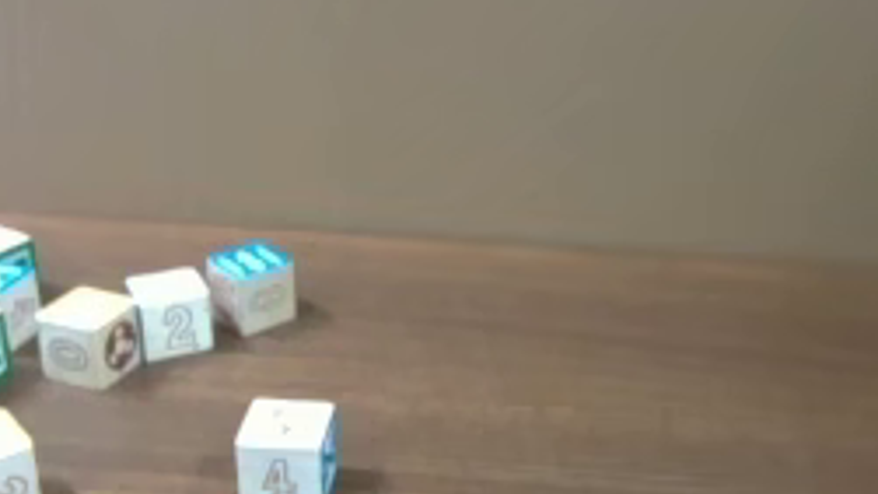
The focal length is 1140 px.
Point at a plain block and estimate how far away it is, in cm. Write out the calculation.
Location: (169, 292)
Endpoints: (163, 272), (184, 357)
Size in the image = sqrt((184 - 163)^2 + (357 - 272)^2) = 88 px
Physical size ≈ 3.9 cm
Depth = focal length * physical size / size in the image = 1140 * 3.9 / 88 = 50.5 cm
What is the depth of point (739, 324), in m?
0.568
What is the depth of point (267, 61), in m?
0.602
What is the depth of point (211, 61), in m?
0.603
